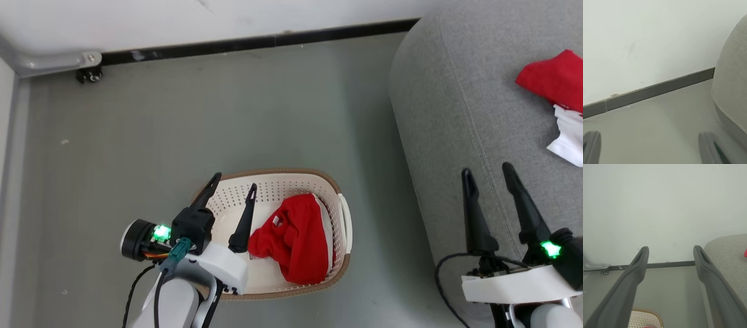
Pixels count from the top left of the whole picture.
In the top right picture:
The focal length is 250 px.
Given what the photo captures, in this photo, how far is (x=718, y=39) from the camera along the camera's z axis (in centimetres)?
88.9

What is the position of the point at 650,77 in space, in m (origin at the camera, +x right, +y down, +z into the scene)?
(-0.050, -0.012, 0.828)

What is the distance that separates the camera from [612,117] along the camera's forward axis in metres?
0.77

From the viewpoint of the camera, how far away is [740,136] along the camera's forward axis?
2.039ft

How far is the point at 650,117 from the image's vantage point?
771 mm

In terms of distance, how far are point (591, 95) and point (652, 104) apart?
0.20 m

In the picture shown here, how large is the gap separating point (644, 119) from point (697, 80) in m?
0.27

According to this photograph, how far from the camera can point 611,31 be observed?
2.224 feet

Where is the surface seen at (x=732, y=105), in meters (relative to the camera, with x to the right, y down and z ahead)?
(0.159, 0.058, 0.598)

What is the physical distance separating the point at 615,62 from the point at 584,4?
0.19 metres

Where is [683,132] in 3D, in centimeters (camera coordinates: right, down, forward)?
(5.3, 15.0, 71.9)

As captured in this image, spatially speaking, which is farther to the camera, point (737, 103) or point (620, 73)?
point (620, 73)

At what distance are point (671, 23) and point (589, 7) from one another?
245 mm

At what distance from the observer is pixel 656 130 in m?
0.72

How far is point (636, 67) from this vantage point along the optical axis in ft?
2.56

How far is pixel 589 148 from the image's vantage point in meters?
0.09

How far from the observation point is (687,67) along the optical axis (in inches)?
34.85

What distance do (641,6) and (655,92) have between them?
297 millimetres

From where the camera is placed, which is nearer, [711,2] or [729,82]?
[729,82]

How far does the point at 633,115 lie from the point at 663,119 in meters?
0.09
